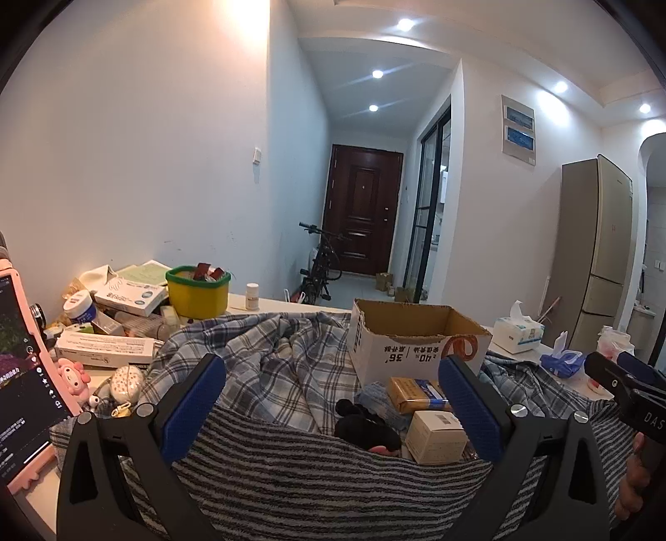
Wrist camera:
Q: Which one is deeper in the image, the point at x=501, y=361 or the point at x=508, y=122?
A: The point at x=508, y=122.
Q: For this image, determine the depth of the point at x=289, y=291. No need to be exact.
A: 260 centimeters.
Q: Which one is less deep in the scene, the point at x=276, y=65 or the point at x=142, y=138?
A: The point at x=142, y=138.
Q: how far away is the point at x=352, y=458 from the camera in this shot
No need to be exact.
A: 18 centimeters.
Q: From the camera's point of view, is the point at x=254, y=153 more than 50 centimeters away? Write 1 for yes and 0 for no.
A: 1
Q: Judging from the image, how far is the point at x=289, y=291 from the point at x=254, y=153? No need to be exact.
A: 157 centimeters.
